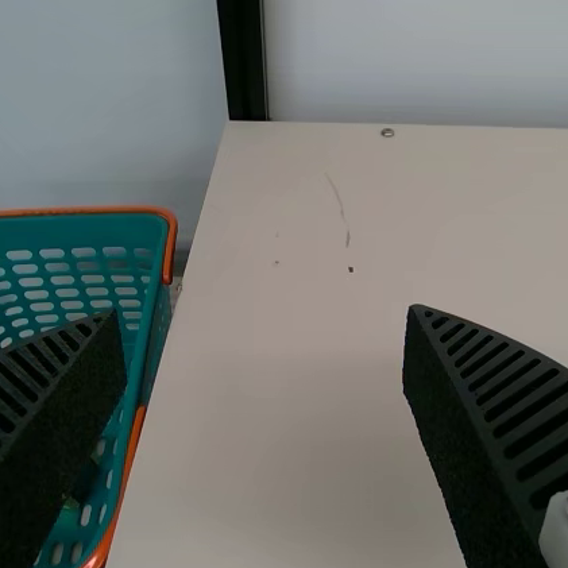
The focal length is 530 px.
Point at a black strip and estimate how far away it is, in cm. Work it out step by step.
Location: (240, 57)
Edges: (223, 61), (263, 59)
Apparent size = sqrt((263 - 223)**2 + (61 - 59)**2) = 40 px
Real size ~ 4.0 cm
Depth = focal length * real size / apparent size = 530 * 4.0 / 40 = 53.0 cm
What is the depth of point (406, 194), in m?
0.472
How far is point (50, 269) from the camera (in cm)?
57.5
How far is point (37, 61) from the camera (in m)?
0.564
